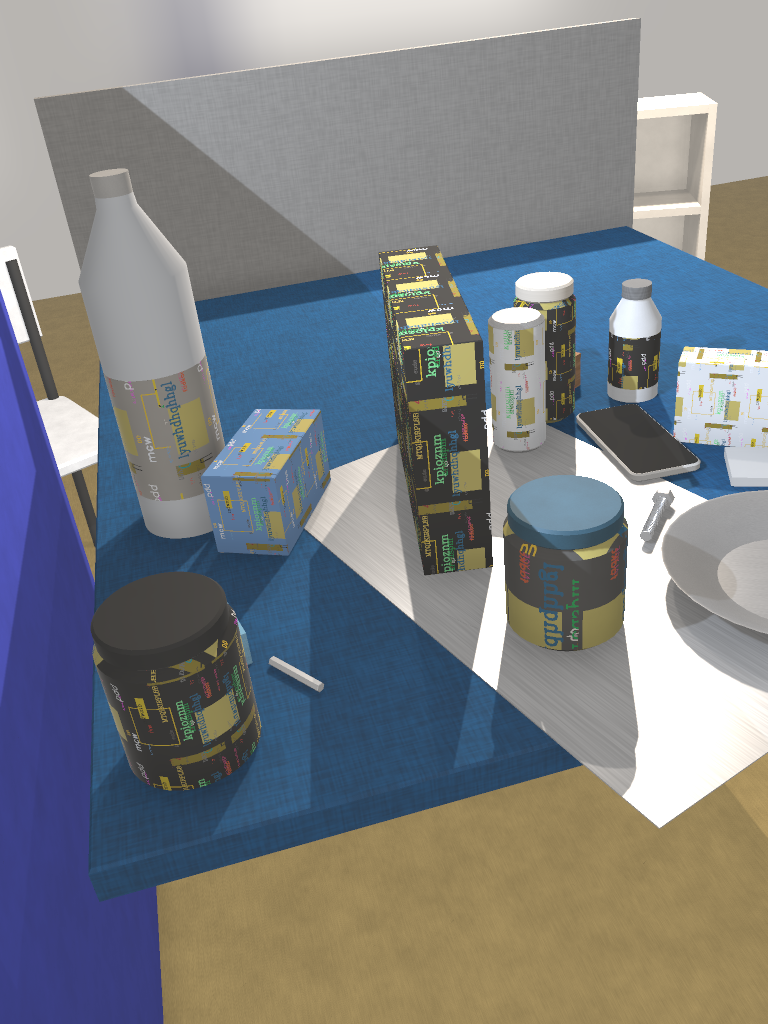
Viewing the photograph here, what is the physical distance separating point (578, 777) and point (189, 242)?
1.170m

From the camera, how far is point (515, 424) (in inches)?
34.78

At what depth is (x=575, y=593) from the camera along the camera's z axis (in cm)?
61.0

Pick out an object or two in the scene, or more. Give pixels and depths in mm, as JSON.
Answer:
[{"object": "jar", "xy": [565, 562], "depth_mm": 598}, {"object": "can", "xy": [517, 379], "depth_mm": 859}]

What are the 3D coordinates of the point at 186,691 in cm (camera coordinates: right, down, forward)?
(-11.4, 10.4, 52.5)

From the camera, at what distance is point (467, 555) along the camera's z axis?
2.402 ft

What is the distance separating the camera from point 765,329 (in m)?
1.116

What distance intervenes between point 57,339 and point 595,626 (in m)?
4.060

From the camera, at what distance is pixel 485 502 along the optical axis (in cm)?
70.8

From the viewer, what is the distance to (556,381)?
92.4 centimetres

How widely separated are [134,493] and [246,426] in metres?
0.158

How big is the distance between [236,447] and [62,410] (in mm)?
1648

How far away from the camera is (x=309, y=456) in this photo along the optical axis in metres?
0.828

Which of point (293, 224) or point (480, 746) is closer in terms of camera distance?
point (480, 746)

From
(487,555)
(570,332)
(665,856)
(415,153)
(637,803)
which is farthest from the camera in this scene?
(665,856)

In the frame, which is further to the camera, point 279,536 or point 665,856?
point 665,856

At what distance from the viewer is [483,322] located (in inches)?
48.63

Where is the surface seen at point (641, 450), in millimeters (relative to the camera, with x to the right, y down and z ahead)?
(245, -59, 866)
